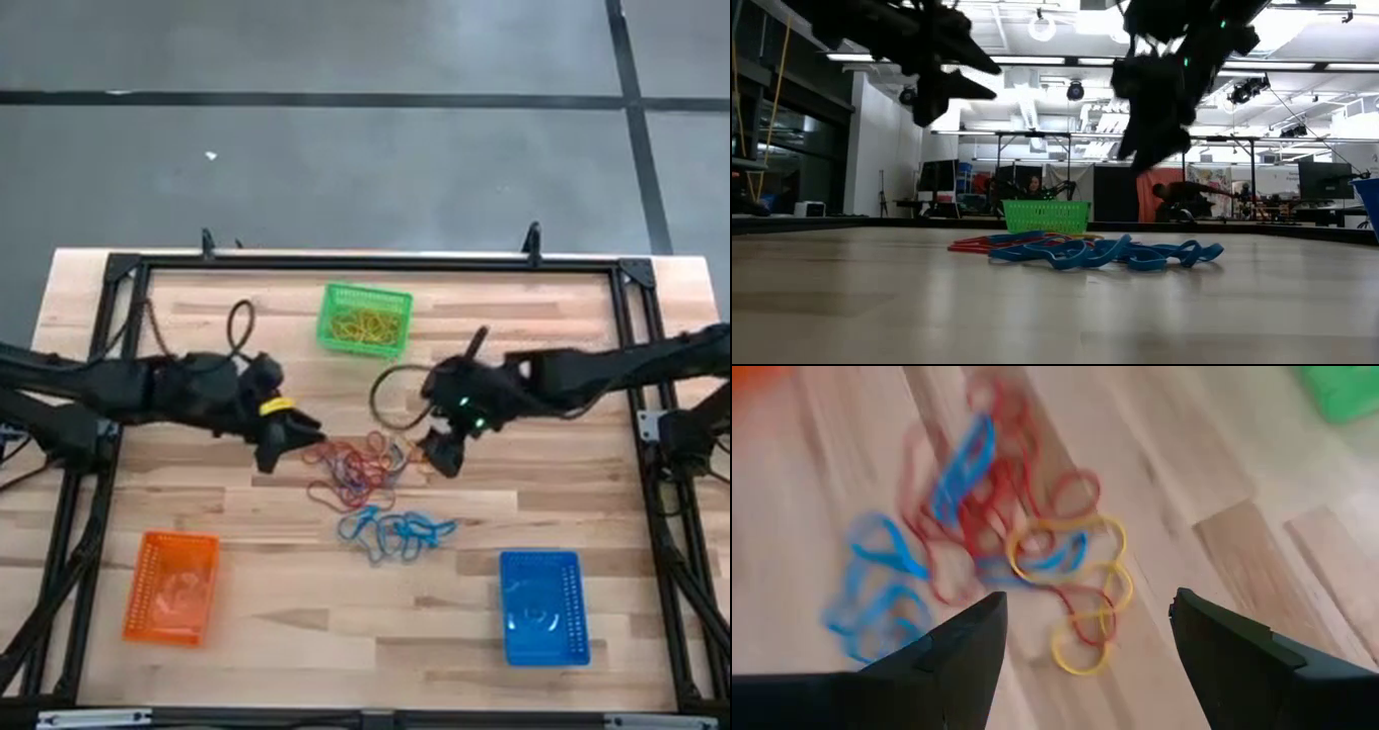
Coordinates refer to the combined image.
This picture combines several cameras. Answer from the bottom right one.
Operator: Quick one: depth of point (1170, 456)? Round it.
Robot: 8 inches
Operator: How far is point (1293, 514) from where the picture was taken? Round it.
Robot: 7 inches
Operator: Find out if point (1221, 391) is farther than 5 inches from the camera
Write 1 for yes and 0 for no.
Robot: 1
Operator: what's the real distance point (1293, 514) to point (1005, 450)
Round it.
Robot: 7 inches
